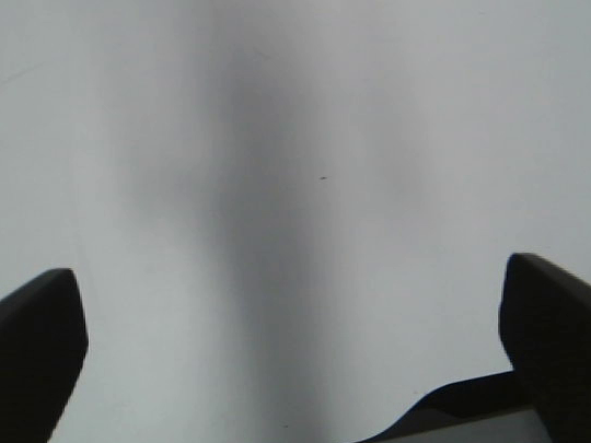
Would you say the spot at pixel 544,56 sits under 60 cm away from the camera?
yes

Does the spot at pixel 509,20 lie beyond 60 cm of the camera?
no

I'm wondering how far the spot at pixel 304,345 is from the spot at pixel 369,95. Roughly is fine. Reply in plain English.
They're about 15 cm apart.

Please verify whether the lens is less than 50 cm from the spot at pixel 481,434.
yes

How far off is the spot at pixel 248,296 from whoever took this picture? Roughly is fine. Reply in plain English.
31 cm.

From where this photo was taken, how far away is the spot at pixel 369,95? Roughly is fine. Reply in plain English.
30 cm.

